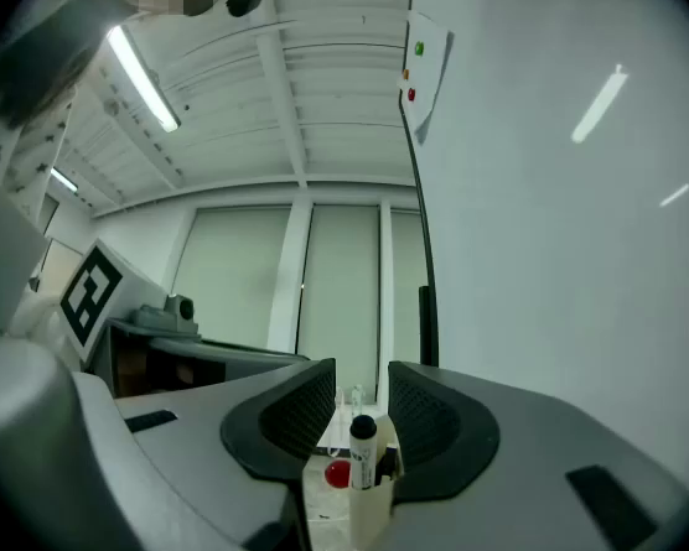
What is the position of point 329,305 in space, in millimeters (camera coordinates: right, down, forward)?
(-152, 291, 1819)

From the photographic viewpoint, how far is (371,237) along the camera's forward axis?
77.58 inches

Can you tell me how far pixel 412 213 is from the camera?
2016 mm

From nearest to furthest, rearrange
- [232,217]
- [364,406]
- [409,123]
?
[409,123]
[364,406]
[232,217]

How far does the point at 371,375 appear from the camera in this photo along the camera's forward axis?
1.65m

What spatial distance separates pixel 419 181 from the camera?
0.30m

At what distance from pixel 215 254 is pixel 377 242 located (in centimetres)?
191.5

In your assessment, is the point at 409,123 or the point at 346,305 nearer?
the point at 409,123

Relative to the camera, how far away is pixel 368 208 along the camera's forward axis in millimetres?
2058

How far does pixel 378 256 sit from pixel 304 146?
1.41 m

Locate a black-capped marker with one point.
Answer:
(363, 450)

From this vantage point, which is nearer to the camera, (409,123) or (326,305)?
(409,123)

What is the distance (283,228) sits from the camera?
6.717ft

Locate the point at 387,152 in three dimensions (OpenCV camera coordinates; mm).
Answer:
(427, -1261, 1667)

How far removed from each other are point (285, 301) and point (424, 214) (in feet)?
5.20

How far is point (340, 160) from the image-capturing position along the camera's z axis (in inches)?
71.81

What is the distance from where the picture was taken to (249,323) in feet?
5.87

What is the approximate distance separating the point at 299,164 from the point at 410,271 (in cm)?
161.9
